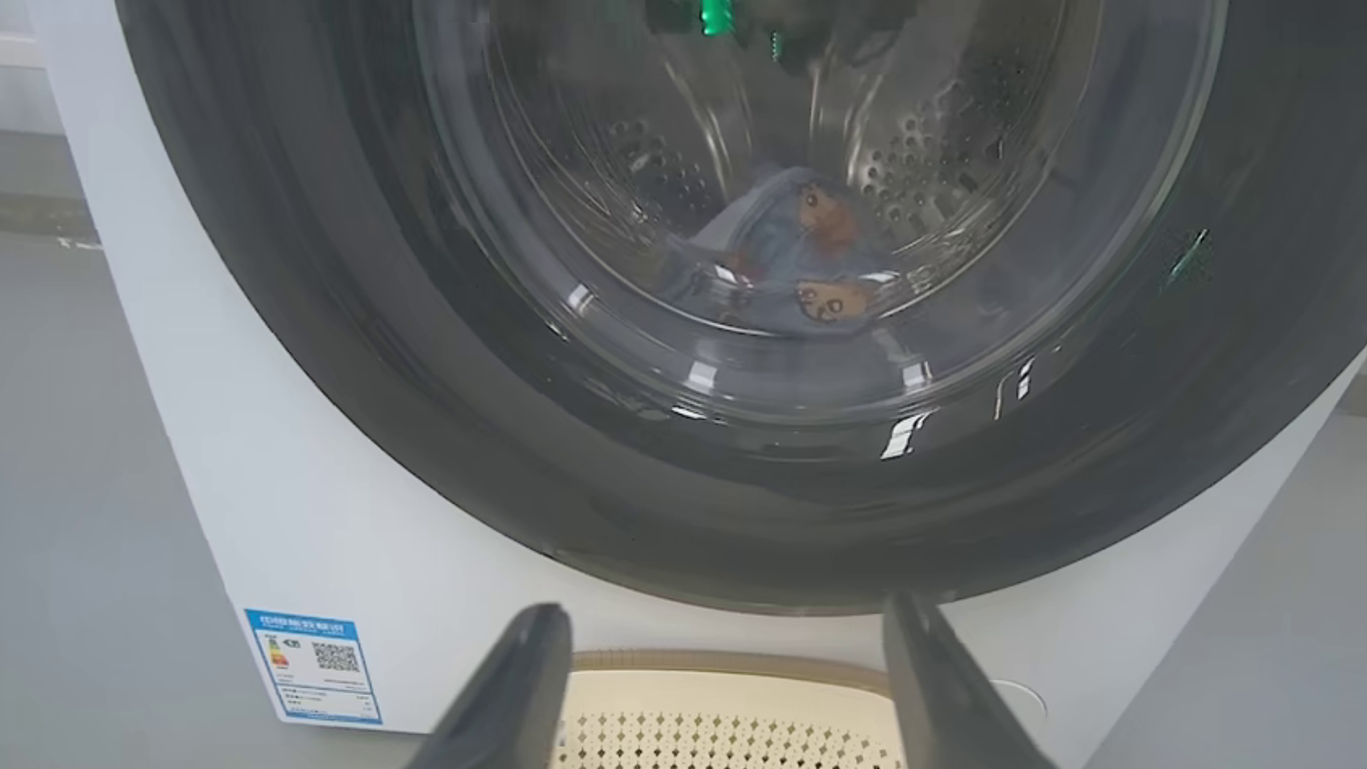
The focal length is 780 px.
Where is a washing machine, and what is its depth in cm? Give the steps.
Location: (937, 309)
Edge pixels: (138, 344), (1366, 344)
Apparent span = 1366 − 138 = 1228 px
Actual span ≈ 52.9 cm
Distance = focal length × actual span ÷ apparent span = 780 × 52.9 ÷ 1228 = 33.6 cm
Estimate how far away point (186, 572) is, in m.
0.639
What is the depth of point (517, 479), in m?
0.354
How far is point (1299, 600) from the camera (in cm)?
81.4
